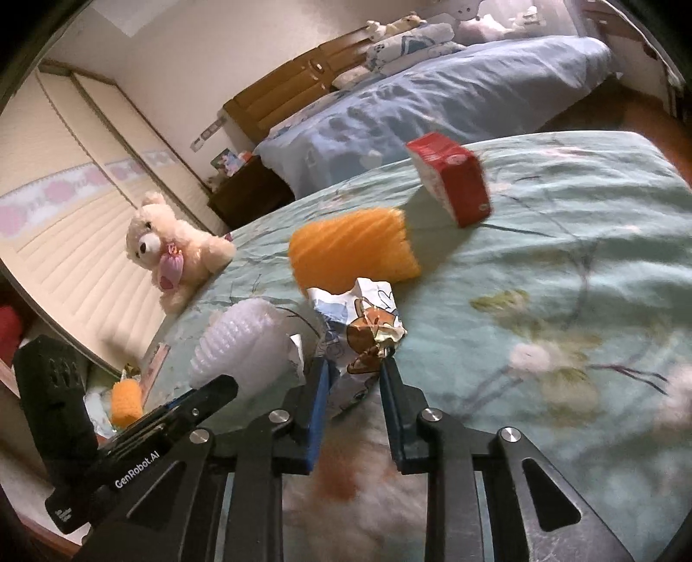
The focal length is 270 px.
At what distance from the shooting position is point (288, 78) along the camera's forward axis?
5.538 ft

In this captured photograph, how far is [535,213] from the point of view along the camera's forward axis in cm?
14.3

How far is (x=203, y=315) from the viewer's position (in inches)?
13.62

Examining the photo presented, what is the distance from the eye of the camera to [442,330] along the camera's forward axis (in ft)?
0.45

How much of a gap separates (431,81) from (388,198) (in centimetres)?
37.9

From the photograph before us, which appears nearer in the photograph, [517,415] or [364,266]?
[517,415]

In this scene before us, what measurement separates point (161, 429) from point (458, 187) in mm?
227

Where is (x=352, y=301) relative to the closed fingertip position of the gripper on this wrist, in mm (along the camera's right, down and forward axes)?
(-1, -34, 4)

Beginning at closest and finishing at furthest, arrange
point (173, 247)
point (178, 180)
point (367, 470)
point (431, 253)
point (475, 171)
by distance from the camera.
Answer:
1. point (367, 470)
2. point (475, 171)
3. point (431, 253)
4. point (173, 247)
5. point (178, 180)

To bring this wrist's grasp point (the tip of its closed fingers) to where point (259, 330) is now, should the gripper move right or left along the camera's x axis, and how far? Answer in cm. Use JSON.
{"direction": "left", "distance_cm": 5.7}

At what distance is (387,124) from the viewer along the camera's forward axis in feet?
1.26

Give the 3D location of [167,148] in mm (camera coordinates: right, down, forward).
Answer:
(-1609, -1299, 1636)

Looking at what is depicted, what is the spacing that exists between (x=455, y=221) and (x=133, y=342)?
755mm

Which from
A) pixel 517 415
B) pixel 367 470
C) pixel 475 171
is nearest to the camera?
pixel 517 415

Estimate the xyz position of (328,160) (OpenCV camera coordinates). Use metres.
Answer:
(-0.038, -0.226, 0.400)

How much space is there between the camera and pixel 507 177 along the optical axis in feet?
0.58

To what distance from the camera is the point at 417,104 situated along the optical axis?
0.38 m

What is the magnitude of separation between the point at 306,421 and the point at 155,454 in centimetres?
9.7

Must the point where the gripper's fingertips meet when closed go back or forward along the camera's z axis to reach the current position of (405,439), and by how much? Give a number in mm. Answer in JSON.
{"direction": "back", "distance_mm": 58}

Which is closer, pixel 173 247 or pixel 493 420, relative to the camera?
pixel 493 420

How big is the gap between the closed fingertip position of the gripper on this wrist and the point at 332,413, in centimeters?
2.8

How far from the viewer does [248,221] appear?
2.01 m

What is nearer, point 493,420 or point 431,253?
point 493,420

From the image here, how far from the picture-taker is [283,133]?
155.7cm

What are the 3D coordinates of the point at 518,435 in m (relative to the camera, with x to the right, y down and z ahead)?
(0.051, 0.042, 0.062)

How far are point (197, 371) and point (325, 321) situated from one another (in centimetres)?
10.2

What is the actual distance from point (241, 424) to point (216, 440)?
0.412ft
